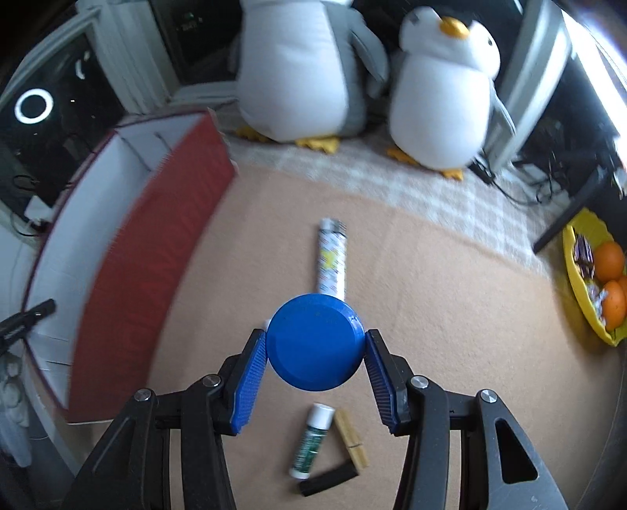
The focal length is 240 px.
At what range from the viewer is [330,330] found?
4.34 inches

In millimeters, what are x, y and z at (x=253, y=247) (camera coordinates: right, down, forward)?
(-61, -25, 238)

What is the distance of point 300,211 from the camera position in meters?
0.25

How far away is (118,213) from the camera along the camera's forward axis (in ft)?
0.89

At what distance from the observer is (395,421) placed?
62 millimetres

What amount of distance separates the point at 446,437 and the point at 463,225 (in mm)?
253

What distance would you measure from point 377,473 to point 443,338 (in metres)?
0.14

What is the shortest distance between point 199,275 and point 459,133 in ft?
1.04

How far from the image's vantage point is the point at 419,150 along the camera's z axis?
0.790 feet

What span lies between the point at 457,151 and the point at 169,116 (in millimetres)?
328

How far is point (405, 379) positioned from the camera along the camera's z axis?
0.08m

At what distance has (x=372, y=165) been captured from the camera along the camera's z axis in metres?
0.27

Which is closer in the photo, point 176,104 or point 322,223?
point 322,223

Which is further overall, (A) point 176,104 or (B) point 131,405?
(A) point 176,104

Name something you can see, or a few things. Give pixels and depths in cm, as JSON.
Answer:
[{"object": "round blue lid", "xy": [314, 341], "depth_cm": 11.0}, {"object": "black stick", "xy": [328, 479], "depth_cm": 14.5}, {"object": "green-labelled lip balm", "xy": [312, 441], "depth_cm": 15.9}, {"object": "red box", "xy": [149, 266], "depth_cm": 17.6}, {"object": "patterned lighter", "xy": [332, 259], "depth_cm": 21.8}, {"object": "wooden clothespin", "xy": [351, 439], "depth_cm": 15.9}]

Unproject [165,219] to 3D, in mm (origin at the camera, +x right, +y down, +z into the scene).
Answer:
(-131, -47, 181)

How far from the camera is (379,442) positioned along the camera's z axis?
16.6 cm

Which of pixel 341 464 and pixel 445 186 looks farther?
pixel 445 186
